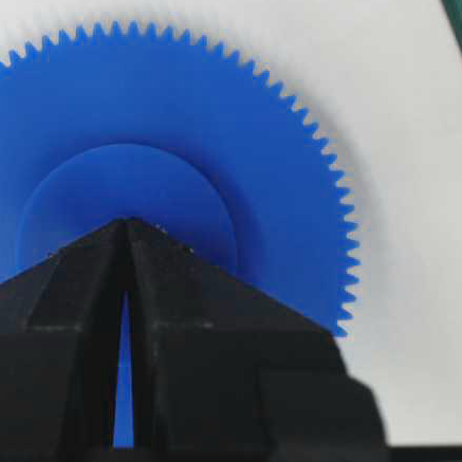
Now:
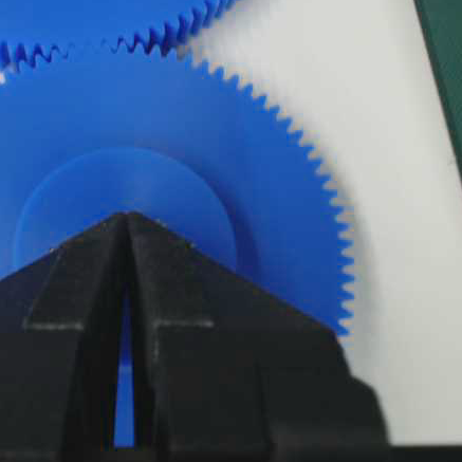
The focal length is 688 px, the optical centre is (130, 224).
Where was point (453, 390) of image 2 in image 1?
out of view
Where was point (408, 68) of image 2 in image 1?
out of view
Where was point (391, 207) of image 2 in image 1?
out of view
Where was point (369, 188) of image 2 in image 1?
out of view
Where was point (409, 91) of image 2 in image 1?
out of view
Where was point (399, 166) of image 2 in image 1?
out of view
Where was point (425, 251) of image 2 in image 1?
out of view
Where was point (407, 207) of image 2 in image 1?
out of view
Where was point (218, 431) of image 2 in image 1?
on the gripper
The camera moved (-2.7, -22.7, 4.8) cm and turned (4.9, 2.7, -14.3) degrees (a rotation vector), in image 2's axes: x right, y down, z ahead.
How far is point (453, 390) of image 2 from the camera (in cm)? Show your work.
Match in image 1: out of view, so can't triangulate
Depth: about 18.1 cm
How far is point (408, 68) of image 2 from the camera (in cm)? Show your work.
Match in image 1: out of view, so can't triangulate
Depth: about 19.5 cm
